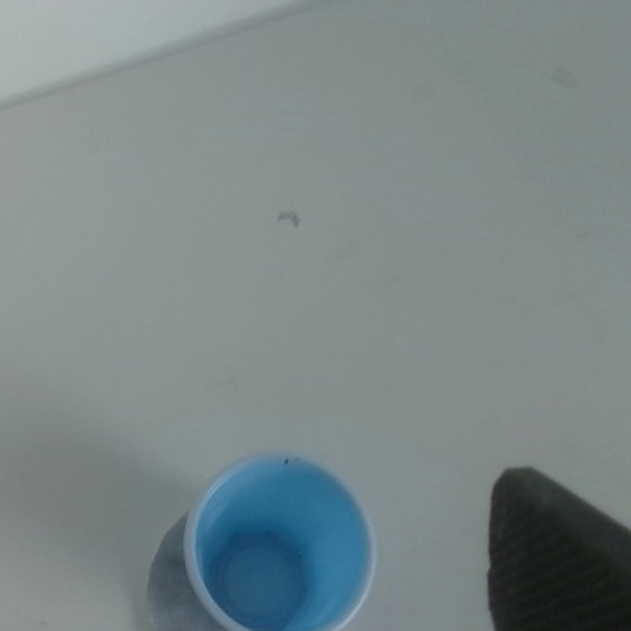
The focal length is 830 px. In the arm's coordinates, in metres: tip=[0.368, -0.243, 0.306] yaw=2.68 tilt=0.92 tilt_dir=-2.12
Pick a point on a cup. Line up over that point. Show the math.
Cup: pixel (283, 551)
Where the gripper would land: below the picture
Offset right in the picture ≈ 0.048 m
Offset up in the picture ≈ 0.070 m
Picture right, in the arm's axes = (cos(yaw), sin(yaw)) = (cos(2.68), sin(2.68)) = (-0.895, 0.445)
Picture up, in the arm's axes = (-sin(yaw), cos(yaw)) = (-0.445, -0.895)
Move = offset right * picture right + offset up * picture up = 0.048 * (-0.895, 0.445) + 0.070 * (-0.445, -0.895) = (-0.074, -0.041) m
Target = tip + move = (0.368, -0.243) + (-0.074, -0.041) = (0.294, -0.284) m
Distance to move = sqrt((-0.074)^2 + (-0.041)^2) = 0.085 m
Lined up already (within 0.02 m)? 0.085 >= 0.02, so no
